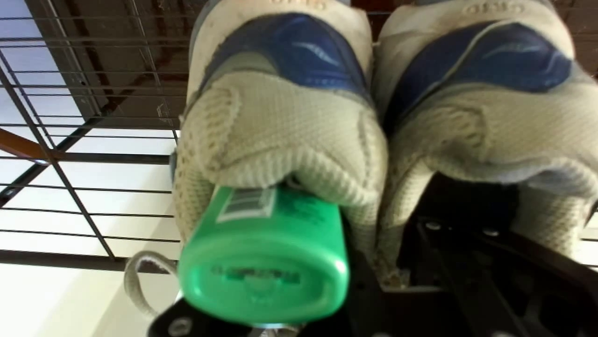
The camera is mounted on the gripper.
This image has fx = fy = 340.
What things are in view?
A green plastic bottle, a pair of pale shoes with blue patches, and a dark wire rack are in view.
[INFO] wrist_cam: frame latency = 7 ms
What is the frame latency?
7 ms
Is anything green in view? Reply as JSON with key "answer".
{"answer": "yes"}
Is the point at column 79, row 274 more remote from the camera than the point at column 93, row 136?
Yes
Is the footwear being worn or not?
The footwear is not being worn by anyone.
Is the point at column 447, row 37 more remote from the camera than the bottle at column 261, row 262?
Yes
